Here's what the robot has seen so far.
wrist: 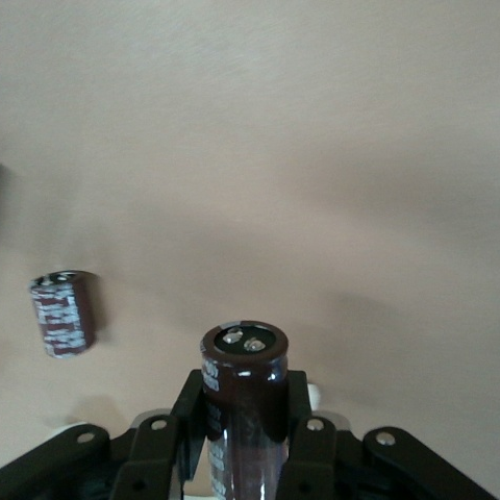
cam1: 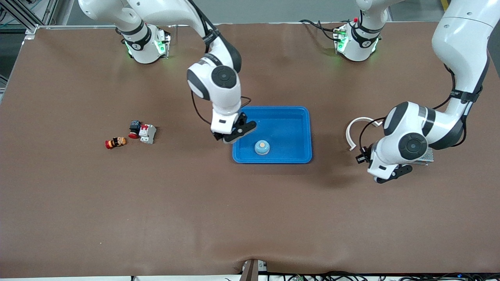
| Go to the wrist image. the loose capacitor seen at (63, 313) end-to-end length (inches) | 2.0 |
